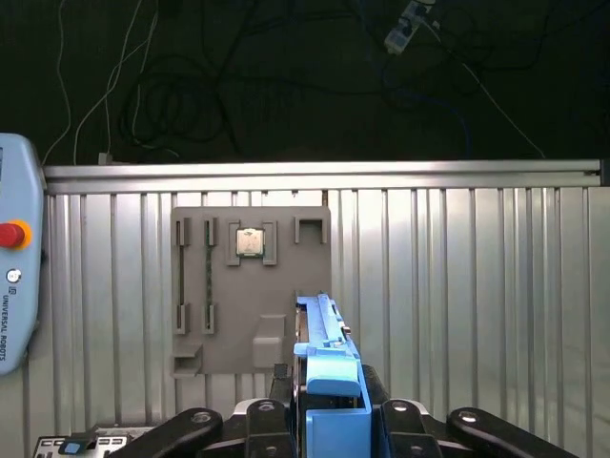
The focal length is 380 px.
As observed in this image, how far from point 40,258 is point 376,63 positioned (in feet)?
4.017

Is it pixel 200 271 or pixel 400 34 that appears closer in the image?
pixel 200 271

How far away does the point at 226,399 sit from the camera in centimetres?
49.8

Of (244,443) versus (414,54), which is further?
(414,54)

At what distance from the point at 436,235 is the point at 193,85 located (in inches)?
44.30

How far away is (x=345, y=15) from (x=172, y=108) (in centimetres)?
69.5

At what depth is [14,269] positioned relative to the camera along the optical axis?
0.457m

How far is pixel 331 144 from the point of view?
133.4 centimetres

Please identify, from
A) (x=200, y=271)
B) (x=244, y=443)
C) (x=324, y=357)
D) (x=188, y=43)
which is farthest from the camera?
(x=188, y=43)

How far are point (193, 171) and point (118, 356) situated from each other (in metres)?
0.264

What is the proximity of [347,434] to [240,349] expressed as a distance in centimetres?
39.6

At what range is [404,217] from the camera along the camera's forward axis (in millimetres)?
506

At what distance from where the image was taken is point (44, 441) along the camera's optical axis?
14.59 inches

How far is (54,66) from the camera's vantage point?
1320mm

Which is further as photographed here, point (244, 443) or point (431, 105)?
point (431, 105)

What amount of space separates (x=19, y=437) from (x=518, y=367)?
2.205 feet

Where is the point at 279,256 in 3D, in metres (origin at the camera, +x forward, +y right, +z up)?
(0.491, -0.033, -0.029)

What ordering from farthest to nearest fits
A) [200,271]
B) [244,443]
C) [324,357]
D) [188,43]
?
1. [188,43]
2. [200,271]
3. [324,357]
4. [244,443]

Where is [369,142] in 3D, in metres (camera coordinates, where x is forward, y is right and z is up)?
(1.339, 0.229, 0.324)

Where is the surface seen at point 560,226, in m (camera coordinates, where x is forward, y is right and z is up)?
(0.513, 0.352, 0.010)

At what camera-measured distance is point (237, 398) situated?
1.635ft

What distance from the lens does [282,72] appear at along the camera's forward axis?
4.349ft

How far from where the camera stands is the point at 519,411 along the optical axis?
510 millimetres
